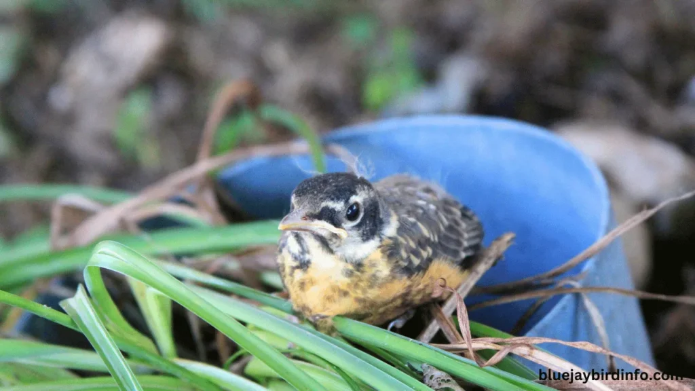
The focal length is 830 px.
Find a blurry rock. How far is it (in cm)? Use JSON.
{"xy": [104, 82], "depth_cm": 67.0}
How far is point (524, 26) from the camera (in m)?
0.628
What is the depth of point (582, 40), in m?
0.620
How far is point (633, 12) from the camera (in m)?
0.612
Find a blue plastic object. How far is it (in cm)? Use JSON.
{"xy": [504, 202], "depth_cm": 38.3}
